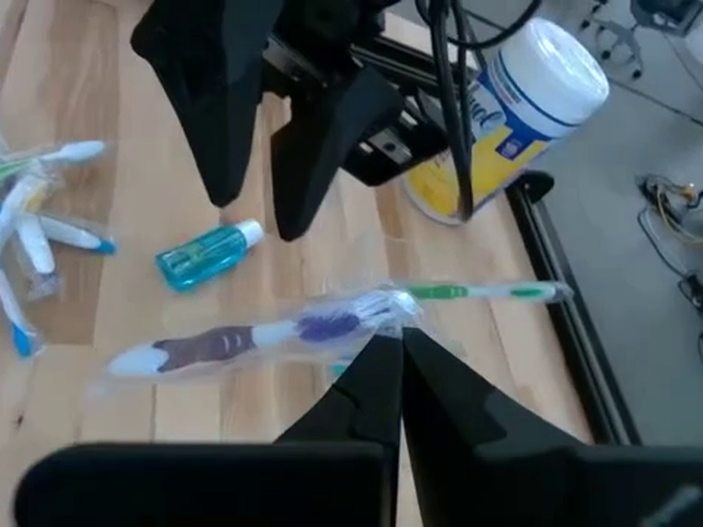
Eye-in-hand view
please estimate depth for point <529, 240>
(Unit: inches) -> 24.8 inches
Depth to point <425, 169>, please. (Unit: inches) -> 20.9 inches
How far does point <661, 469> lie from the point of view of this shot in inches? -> 1.4 inches
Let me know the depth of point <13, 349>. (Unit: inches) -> 12.0 inches
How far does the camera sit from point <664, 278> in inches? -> 105.3 inches
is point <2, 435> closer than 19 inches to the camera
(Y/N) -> Y
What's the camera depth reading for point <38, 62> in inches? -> 16.4 inches
